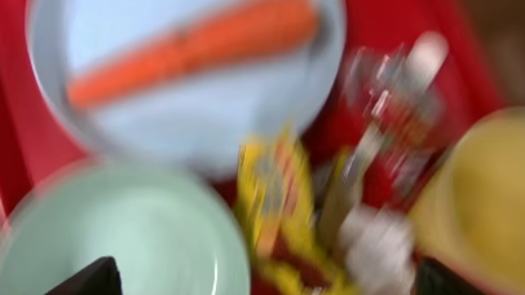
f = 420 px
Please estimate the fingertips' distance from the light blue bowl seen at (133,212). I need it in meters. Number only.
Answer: 0.157
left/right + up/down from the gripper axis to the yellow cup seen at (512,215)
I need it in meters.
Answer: right: 0.130, down: 0.066
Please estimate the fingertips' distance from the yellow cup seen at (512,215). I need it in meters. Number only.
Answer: 0.182
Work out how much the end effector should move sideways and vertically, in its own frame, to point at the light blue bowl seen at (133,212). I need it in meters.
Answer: left: 0.076, down: 0.071
